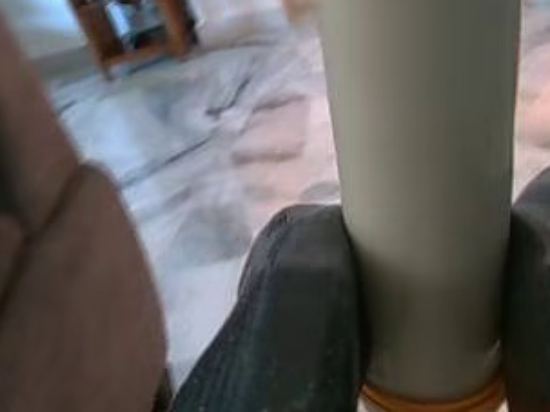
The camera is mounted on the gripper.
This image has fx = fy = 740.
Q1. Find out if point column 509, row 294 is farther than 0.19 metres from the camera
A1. No

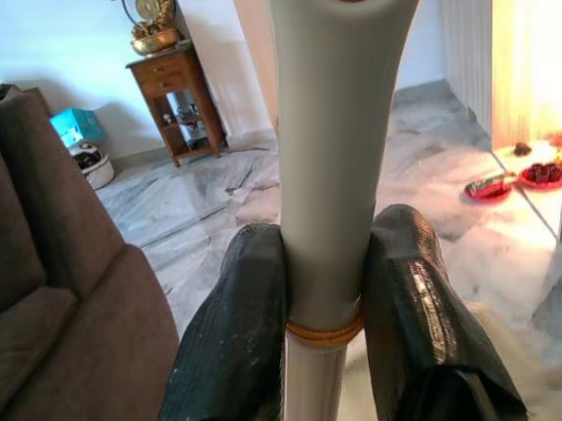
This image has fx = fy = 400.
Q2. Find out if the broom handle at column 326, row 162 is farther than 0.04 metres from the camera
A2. Yes

